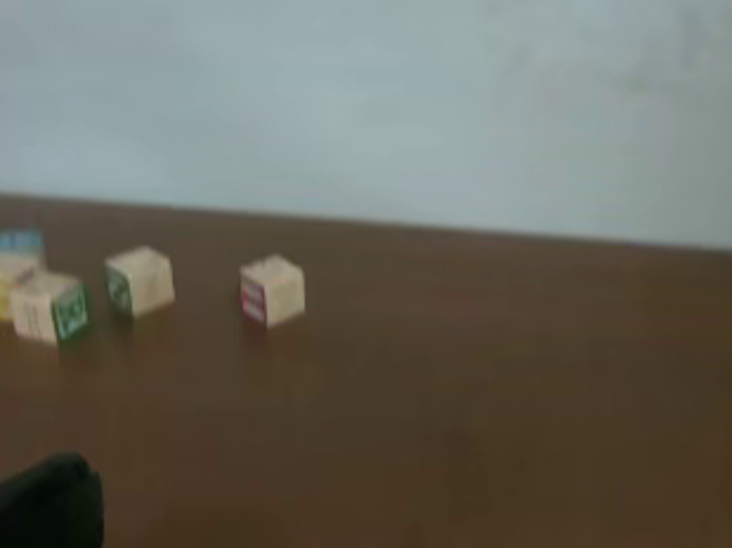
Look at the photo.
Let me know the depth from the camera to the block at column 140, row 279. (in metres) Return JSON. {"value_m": 0.491}
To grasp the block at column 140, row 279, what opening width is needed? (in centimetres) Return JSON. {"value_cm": 3.9}
